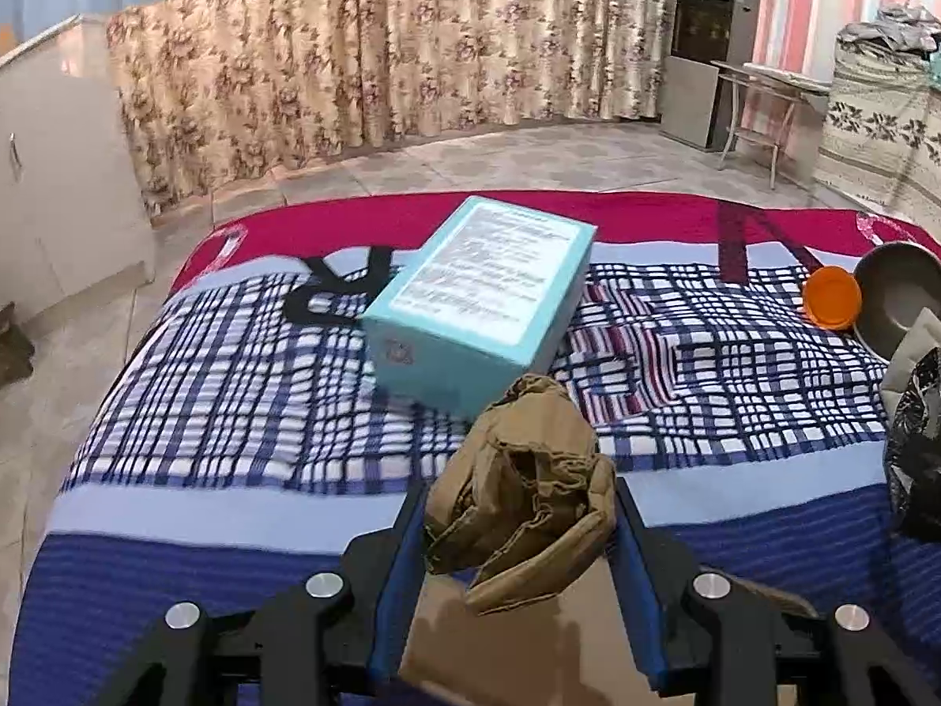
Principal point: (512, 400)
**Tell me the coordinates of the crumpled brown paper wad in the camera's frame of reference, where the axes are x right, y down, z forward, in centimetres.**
0.2, 2.4, 10.7

